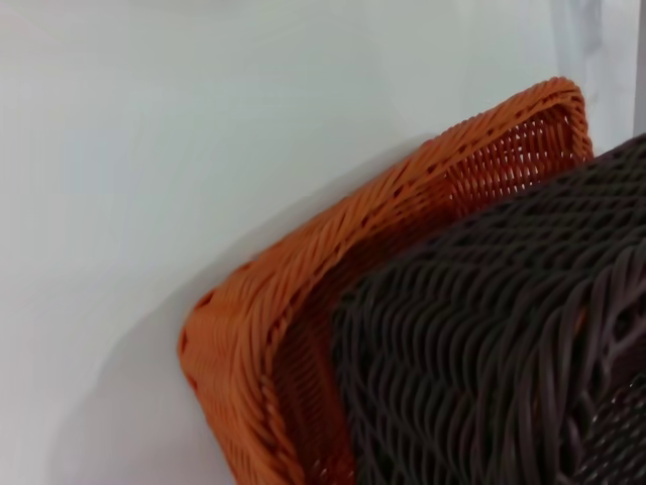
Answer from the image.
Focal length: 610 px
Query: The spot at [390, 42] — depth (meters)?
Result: 0.382
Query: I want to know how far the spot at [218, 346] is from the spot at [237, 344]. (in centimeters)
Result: 3.0
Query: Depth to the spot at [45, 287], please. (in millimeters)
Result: 249
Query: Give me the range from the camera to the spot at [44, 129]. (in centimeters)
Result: 24.3
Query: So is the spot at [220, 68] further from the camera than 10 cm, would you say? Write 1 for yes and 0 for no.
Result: 1
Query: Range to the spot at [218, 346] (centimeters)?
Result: 25.4
